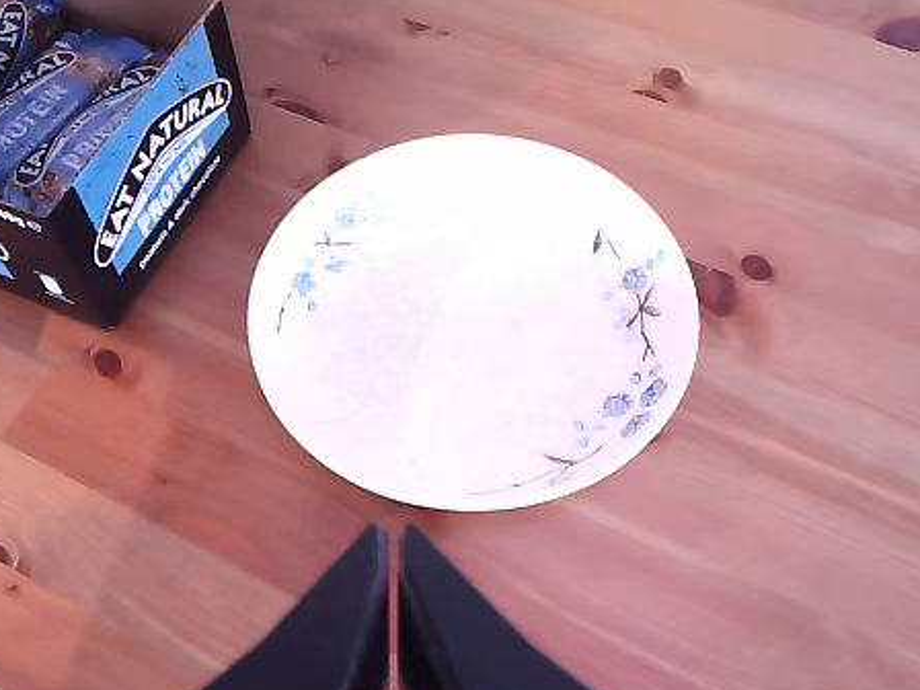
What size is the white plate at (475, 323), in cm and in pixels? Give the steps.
Physical size ~ 19.2 cm
Edge pixels: (247, 323), (697, 323)
Size in pixels = 697 - 247 = 450 px
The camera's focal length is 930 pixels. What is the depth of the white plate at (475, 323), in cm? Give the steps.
Distance = focal length * physical size / size in pixels = 930 * 19.2 / 450 = 39.7 cm
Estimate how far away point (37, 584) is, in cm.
38.8
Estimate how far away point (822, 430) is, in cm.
40.3
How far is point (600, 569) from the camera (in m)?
0.378
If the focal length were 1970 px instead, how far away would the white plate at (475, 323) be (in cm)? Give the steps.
Distance = focal length * physical size / size in pixels = 1970 * 19.2 / 450 = 84.1 cm
